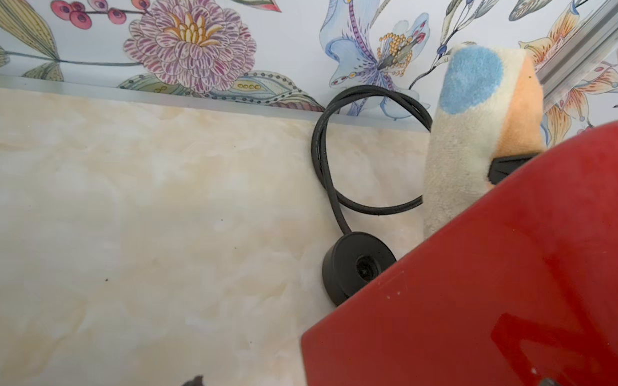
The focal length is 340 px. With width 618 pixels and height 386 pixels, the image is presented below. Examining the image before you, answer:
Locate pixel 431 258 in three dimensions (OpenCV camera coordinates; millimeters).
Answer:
(49, 24, 126)

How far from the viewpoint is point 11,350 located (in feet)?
0.555

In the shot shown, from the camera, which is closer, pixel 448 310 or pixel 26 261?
pixel 448 310

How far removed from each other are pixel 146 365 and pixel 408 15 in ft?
1.072

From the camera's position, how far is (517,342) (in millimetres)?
92

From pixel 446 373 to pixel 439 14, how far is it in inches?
12.81

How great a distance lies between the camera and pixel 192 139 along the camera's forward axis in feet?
0.891

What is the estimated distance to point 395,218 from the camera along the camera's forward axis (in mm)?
308

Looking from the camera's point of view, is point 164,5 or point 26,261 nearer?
point 26,261

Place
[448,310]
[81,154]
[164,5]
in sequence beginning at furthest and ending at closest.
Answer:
1. [164,5]
2. [81,154]
3. [448,310]

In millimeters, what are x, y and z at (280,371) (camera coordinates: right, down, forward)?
(-15, 98, 198)

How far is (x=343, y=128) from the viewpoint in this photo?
1.162 ft

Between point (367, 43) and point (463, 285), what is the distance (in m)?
0.276

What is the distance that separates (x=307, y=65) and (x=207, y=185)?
0.151m

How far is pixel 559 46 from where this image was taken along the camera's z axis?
42.5cm

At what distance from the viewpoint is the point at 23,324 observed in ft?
0.576

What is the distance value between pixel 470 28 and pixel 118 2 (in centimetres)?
31.9

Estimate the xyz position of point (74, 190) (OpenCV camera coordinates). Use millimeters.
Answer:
(-129, 0, 219)

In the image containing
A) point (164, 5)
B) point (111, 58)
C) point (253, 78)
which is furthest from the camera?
point (253, 78)

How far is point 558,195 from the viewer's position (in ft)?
0.284

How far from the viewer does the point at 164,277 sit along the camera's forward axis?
0.681ft

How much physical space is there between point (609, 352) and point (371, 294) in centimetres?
9.7

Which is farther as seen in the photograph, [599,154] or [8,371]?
[8,371]
